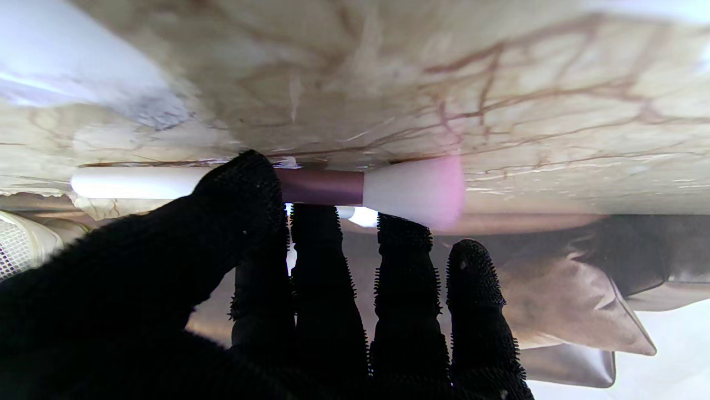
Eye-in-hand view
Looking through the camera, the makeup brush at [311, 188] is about 4.2 inches away.
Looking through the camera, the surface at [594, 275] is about 15.5 inches away.
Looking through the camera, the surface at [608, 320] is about 14.9 inches away.
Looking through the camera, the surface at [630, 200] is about 8.9 inches away.
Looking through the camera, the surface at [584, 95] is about 2.0 inches away.
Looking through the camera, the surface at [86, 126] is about 2.7 inches away.
